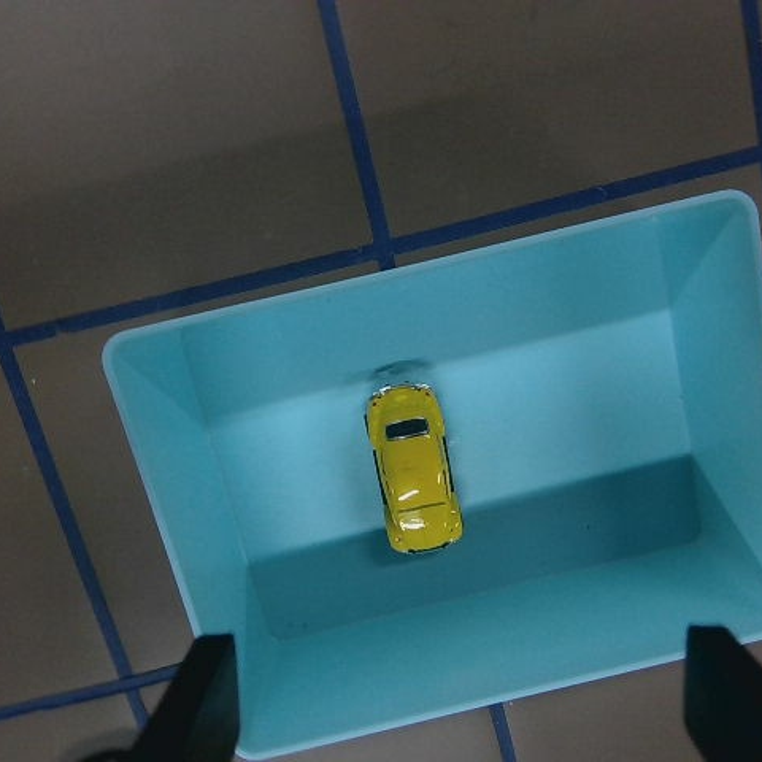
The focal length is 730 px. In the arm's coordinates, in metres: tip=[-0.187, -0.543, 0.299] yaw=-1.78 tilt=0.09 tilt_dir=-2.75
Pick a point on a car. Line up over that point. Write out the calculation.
Car: pixel (404, 419)
Spot straight below the gripper: (398, 399)
Offset right in the picture: about 0.002 m
Offset up in the picture: about -0.011 m
Picture right, in the arm's axes = (cos(yaw), sin(yaw)) = (cos(-1.78), sin(-1.78)) = (-0.208, -0.978)
Picture up, in the arm's axes = (-sin(yaw), cos(yaw)) = (0.978, -0.208)
Move = offset right * picture right + offset up * picture up = 0.002 * (-0.208, -0.978) + (-0.011) * (0.978, -0.208) = (-0.011, 0.000) m
New position = tip + move = (-0.187, -0.543) + (-0.011, 0.000) = (-0.198, -0.543) m
Length of the move = sqrt((-0.011)^2 + 0.000^2) = 0.011 m
Lined up already (within 0.02 m)? 0.011 < 0.02, so yes
